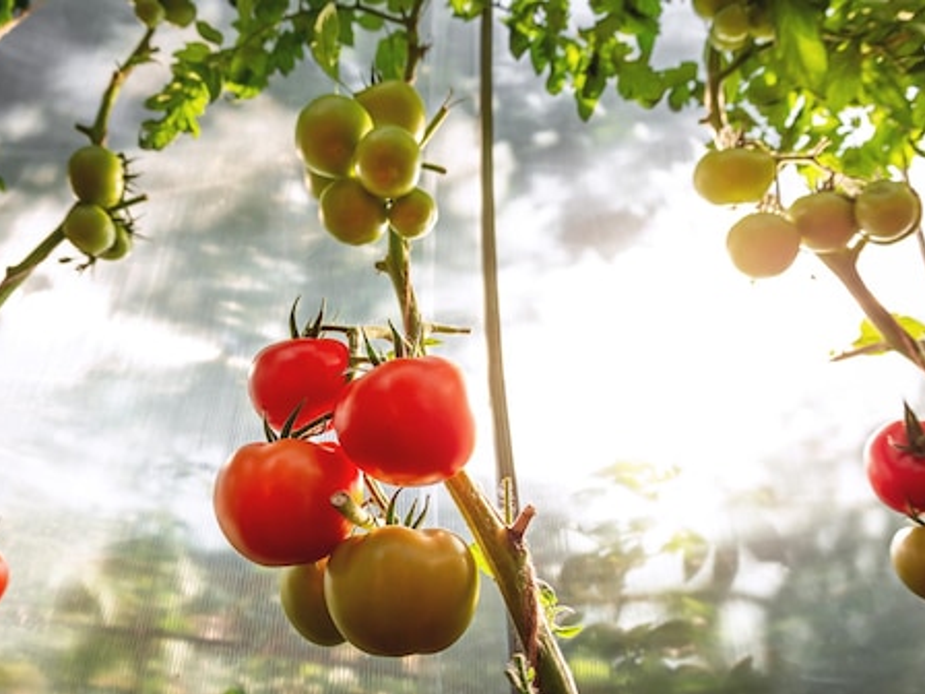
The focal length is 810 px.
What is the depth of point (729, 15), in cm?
64.0
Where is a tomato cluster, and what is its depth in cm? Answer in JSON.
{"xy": [347, 496], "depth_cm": 34.0}
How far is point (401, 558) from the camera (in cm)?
32.9
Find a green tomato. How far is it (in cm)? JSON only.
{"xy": [401, 589], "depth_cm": 32.7}
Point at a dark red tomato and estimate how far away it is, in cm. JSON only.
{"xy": [285, 500], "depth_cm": 33.8}
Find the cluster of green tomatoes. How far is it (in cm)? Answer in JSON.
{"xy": [368, 162], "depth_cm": 46.1}
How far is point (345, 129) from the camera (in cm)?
48.8
